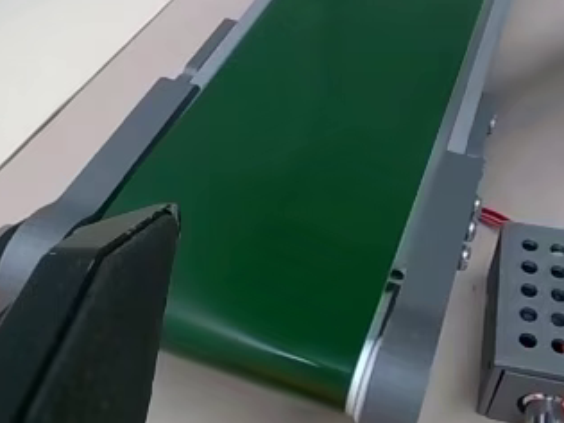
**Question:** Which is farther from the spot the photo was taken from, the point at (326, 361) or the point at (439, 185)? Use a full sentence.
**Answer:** Given the point at (326, 361) and the point at (439, 185), the farther one from the lens is the point at (439, 185).

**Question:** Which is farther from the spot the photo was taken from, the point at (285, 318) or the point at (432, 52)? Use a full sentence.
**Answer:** Given the point at (285, 318) and the point at (432, 52), the farther one from the lens is the point at (432, 52).

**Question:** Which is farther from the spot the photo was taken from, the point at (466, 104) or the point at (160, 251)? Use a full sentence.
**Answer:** Given the point at (466, 104) and the point at (160, 251), the farther one from the lens is the point at (466, 104).

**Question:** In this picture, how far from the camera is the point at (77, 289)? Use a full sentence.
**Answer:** The point at (77, 289) sits 0.073 meters from the camera.

